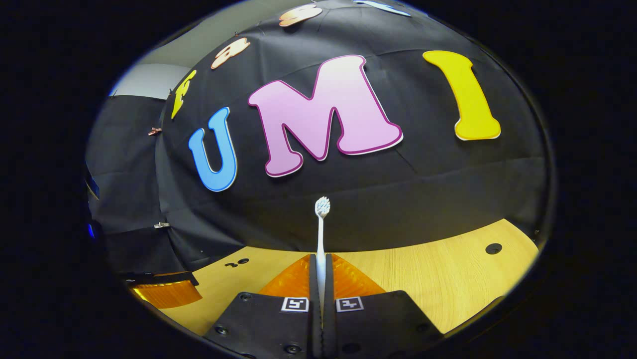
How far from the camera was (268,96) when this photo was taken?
0.371 meters

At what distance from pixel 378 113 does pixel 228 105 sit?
477 mm

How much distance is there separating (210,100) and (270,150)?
40.7 centimetres

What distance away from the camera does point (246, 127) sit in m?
0.422

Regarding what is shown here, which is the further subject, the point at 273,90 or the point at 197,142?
the point at 197,142

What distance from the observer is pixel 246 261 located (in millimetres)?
541

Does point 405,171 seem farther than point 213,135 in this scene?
No

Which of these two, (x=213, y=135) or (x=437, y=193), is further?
(x=213, y=135)

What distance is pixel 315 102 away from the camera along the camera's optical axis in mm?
342

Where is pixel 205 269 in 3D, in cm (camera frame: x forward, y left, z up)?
(45.6, 48.3, -41.0)

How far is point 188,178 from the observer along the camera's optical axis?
0.604 meters

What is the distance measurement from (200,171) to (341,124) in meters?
0.597

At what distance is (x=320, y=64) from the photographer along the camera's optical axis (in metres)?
0.306

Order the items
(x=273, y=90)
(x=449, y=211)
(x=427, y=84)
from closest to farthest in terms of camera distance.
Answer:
1. (x=427, y=84)
2. (x=449, y=211)
3. (x=273, y=90)

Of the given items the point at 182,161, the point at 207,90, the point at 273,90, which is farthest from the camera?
the point at 182,161

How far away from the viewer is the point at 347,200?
39.7 centimetres

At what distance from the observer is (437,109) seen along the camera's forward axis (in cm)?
25.5

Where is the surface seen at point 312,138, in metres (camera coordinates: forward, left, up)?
(0.372, 0.015, 0.123)

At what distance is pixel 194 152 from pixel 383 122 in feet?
2.344

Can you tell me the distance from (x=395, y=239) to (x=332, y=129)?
0.372 m

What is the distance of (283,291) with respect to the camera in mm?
75

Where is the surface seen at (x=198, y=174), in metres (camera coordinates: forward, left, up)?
(0.558, 0.530, 0.049)

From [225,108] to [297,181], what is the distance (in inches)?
15.38
